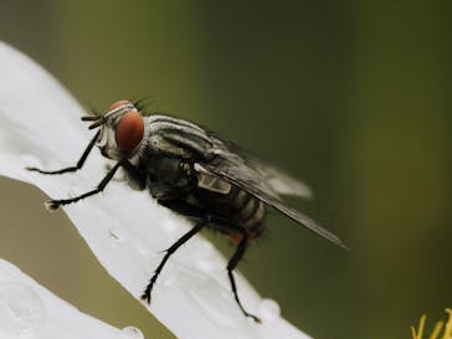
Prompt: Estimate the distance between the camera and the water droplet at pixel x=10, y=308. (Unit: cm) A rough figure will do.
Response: 7cm

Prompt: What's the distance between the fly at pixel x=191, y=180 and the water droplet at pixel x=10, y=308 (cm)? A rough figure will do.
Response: 2cm

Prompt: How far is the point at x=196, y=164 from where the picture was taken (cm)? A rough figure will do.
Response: 8cm

